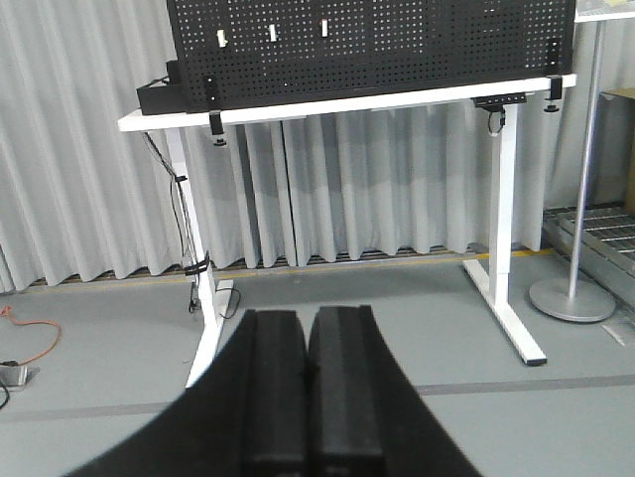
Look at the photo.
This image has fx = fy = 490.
Question: Along the viewing direction, how far away is the point at (x=533, y=449), in meters? Reply in plain English.
Answer: The range from the camera to the point at (x=533, y=449) is 1.20 meters.

Question: Checking: how far is the point at (x=550, y=242) from my camera right now, in meters? Reply in plain English.
Answer: The range from the camera to the point at (x=550, y=242) is 2.17 meters.

Question: Of the point at (x=295, y=223) and the point at (x=377, y=421), which sits deeper in the scene? Reply in plain English.
Answer: Of the pair the point at (x=295, y=223) and the point at (x=377, y=421), the one farther out is the point at (x=295, y=223).

Question: How far into the scene is the point at (x=63, y=61), counting from the camera, in meters? Reply in plain English.
Answer: Along the camera's viewing axis, the point at (x=63, y=61) is 1.92 meters out.

Question: What depth does the camera see the point at (x=379, y=154) at, in meters? Reply in plain English.
Answer: From the lens, the point at (x=379, y=154) is about 2.03 meters away.

Question: If I'm looking through this camera, how far away is the point at (x=361, y=197), in meters? Reply in plain English.
Answer: The estimated depth of the point at (x=361, y=197) from the camera is 2.12 meters.

Question: how far is the point at (x=63, y=61) from the point at (x=361, y=197) in real life
(in meters) Reply in plain English.
Answer: The Euclidean distance from the point at (x=361, y=197) to the point at (x=63, y=61) measures 1.31 meters.

